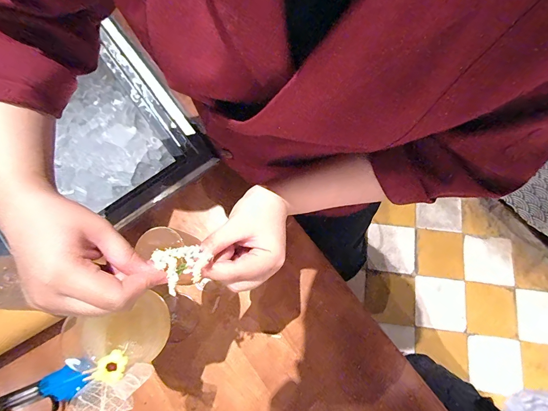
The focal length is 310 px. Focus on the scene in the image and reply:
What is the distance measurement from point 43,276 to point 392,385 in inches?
18.50

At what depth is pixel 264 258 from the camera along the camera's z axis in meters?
0.293

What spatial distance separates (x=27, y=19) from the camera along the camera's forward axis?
0.269 m

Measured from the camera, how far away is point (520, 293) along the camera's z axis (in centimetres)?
131.2

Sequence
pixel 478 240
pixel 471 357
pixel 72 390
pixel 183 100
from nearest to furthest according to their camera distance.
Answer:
1. pixel 72 390
2. pixel 183 100
3. pixel 471 357
4. pixel 478 240

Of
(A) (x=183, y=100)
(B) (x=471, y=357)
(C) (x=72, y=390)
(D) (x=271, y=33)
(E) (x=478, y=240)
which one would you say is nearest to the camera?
(D) (x=271, y=33)

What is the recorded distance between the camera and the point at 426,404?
1.473 feet

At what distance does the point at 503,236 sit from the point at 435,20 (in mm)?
1520

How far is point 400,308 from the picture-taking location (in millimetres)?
1293

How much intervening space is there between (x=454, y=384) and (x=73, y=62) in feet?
3.223

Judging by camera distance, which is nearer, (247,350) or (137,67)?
(247,350)

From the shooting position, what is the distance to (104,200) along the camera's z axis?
0.612m

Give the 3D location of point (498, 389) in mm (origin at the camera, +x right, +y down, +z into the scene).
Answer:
(795, 653, 1116)

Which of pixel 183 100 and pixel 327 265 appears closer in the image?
pixel 327 265

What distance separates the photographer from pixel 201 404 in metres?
0.450

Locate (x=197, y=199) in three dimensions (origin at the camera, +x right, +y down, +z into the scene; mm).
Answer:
(-132, -10, 539)

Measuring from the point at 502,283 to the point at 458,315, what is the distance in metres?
0.241

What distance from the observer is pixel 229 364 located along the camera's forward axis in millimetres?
464

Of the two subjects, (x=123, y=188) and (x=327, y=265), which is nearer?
(x=327, y=265)

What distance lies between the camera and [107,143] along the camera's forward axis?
65.0 centimetres

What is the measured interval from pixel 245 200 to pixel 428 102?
18.2 centimetres

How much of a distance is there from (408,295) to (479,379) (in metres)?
0.366

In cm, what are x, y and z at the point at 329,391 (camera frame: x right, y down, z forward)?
(8.0, 27.0, 45.7)
